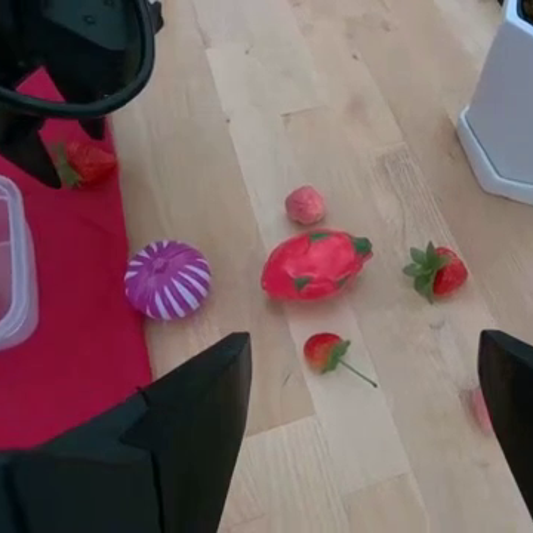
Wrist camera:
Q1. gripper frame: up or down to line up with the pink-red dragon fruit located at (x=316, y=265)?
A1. down

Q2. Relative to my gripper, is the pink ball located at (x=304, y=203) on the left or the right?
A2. left

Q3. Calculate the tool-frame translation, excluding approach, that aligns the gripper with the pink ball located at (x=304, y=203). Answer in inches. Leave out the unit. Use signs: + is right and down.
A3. [-0.8, 0.9]

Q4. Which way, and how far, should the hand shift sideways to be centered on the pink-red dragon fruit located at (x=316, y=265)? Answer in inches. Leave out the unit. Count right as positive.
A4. -0.5

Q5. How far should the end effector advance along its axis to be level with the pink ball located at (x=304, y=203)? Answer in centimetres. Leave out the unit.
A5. 25.3

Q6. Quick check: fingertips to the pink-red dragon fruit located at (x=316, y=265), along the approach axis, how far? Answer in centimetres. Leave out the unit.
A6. 19.6

